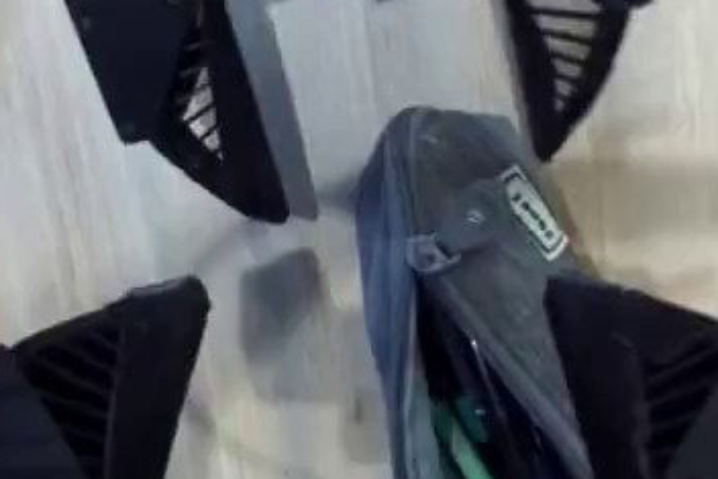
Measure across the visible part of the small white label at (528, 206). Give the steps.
Actual span ≈ 3.8 cm
Endpoints: (503, 173), (562, 251)
Apparent span = √((562 - 503)² + (251 - 173)²) = 98 px
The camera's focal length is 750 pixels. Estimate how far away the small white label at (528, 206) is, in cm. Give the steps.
Depth = focal length × actual span / apparent span = 750 × 3.8 / 98 = 29.1 cm
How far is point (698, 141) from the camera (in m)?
0.32
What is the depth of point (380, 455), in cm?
35.3
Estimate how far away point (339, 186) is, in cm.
33.9
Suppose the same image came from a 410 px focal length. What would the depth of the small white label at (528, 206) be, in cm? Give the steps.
Depth = focal length × actual span / apparent span = 410 × 3.8 / 98 = 15.9 cm
